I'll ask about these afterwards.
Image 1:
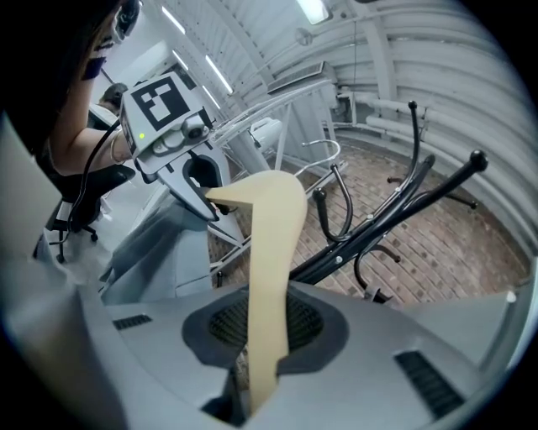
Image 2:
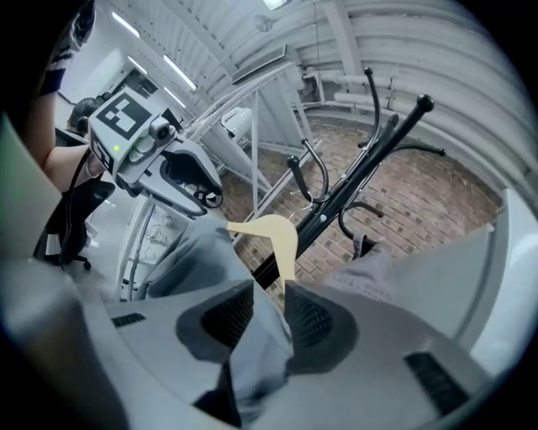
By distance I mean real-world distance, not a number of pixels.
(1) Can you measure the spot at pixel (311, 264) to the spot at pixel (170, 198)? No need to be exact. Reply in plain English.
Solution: roughly 72 centimetres
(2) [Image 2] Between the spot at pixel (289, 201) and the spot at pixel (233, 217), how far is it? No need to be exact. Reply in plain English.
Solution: They're about 53 centimetres apart.
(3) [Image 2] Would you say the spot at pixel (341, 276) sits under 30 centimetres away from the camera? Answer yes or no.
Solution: yes
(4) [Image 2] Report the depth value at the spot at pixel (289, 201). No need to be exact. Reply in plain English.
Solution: Somewhere near 91 centimetres.
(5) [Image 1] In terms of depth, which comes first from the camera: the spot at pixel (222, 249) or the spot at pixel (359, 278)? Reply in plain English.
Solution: Going with the spot at pixel (359, 278).
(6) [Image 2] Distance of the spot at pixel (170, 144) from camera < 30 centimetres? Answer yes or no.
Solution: yes
